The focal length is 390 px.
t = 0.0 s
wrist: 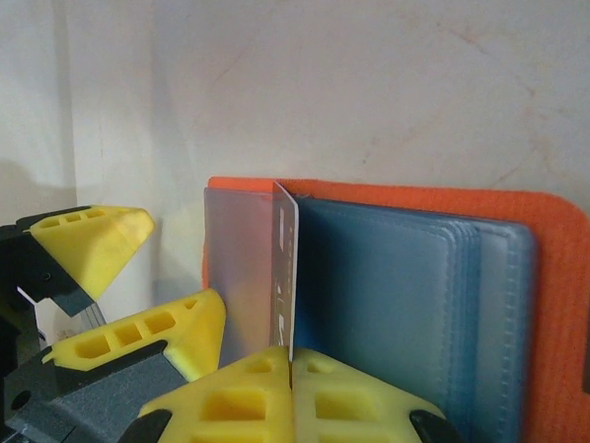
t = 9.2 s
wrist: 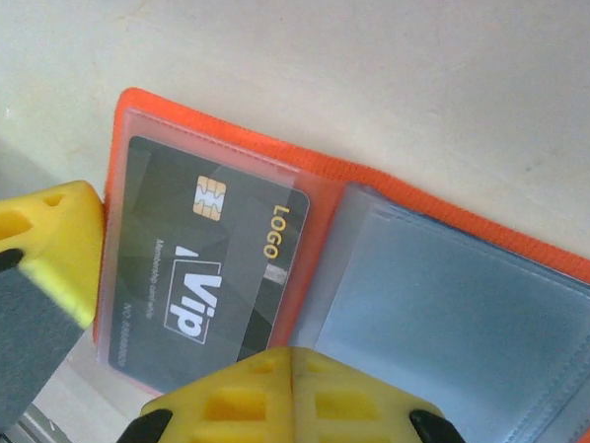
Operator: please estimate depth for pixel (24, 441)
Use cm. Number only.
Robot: 24.2
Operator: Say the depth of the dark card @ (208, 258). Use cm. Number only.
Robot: 11.5
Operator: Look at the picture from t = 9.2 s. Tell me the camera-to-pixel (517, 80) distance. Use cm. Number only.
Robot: 8.3
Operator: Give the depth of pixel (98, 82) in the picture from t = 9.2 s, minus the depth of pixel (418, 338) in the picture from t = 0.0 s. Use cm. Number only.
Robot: 5.7
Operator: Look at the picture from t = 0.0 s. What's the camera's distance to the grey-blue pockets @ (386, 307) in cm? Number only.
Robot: 8.7
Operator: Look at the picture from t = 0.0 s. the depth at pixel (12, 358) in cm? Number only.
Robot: 16.0
